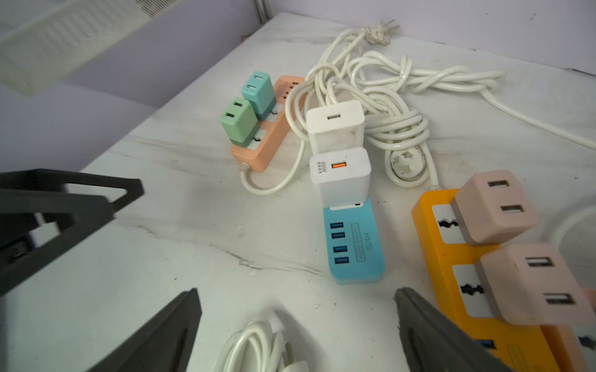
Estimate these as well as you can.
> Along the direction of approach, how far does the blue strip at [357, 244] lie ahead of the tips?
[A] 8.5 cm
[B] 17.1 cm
[A] 8.5 cm
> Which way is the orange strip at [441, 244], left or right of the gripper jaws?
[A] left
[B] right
[B] right
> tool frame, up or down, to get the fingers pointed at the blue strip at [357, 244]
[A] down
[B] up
[A] down
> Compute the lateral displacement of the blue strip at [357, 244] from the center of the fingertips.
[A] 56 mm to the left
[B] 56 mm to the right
[B] 56 mm to the right
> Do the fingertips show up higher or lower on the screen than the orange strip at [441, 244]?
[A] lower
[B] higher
[A] lower
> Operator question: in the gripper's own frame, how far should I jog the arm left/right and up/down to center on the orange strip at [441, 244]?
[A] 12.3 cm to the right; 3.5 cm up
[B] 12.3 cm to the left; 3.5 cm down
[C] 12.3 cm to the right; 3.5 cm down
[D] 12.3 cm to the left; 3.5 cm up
[C] 12.3 cm to the right; 3.5 cm down
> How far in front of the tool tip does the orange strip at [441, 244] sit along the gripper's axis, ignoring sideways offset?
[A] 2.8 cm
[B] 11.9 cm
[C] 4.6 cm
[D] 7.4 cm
[D] 7.4 cm
